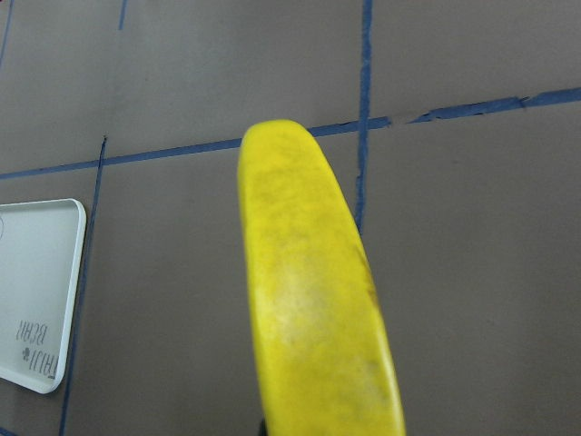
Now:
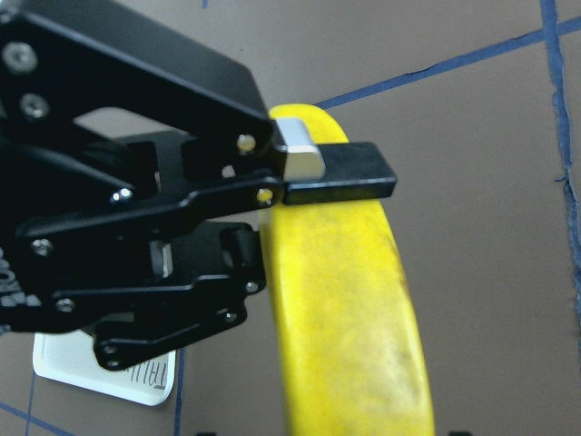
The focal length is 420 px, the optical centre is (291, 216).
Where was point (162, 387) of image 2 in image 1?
[54, 377]
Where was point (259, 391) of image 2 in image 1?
[129, 388]
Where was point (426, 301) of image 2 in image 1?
hidden
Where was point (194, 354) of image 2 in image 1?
[82, 351]
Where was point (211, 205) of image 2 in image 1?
moved
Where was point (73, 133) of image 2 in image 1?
out of view
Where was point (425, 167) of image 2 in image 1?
hidden
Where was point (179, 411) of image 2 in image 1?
[66, 399]
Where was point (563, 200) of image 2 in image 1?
hidden
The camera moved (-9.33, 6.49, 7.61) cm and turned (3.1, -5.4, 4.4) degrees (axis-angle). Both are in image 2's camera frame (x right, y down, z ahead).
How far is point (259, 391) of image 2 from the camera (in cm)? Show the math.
In image 1: (129, 388)
Lens distortion: small
Without the rotation = (129, 388) rotated by (-3.1, 5.4, -4.4) degrees = (184, 420)
Parallax in x = 184 - 259 = -75 px
Pixels from centre = 184 - 291 = -107 px
Depth = (focal length × move right - pixels from centre × move ahead) / parallax = (420 × (-9.33) - (-107) × 7.61) / (-75) = (-3918.6 - (-814.27)) / (-75) = -3104.33 / (-75) = 41.4 cm
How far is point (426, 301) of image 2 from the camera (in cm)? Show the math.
In image 1: hidden, so can't triangulate
Depth by eye ≈ 32.7 cm
